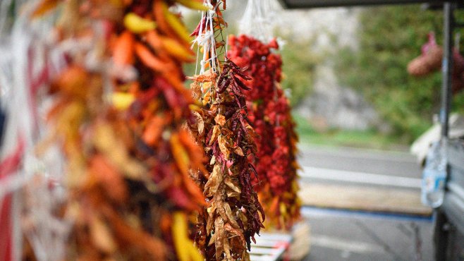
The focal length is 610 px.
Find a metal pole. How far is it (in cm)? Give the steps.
Position in the image: (447, 68)
Edges: (444, 136), (448, 2)
Span in the image = √((448 - 444)² + (136 - 2)²) = 134 px
Real span ≈ 56.9 cm
Depth = focal length · real span / span in the image = 610 · 56.9 / 134 = 259.0 cm
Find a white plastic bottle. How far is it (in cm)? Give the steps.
Position in the image: (434, 175)
Edges: (431, 207), (438, 141)
Span in the image = √((438 - 431)² + (207 - 141)²) = 66 px
Real span ≈ 25.5 cm
Depth = focal length · real span / span in the image = 610 · 25.5 / 66 = 235.7 cm
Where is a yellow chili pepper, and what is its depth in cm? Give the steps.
Position in the image: (138, 23)
Edges: (124, 20), (154, 27)
Span in the image = √((154 - 124)² + (27 - 20)²) = 31 px
Real span ≈ 6.2 cm
Depth = focal length · real span / span in the image = 610 · 6.2 / 31 = 122.0 cm
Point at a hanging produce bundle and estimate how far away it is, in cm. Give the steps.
Position in the image: (270, 129)
Edges: (252, 37), (287, 228)
Span in the image = √((287 - 252)² + (228 - 37)²) = 194 px
Real span ≈ 67.2 cm
Depth = focal length · real span / span in the image = 610 · 67.2 / 194 = 211.3 cm
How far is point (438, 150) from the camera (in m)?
2.364
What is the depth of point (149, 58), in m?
1.201
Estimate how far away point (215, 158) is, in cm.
159.3
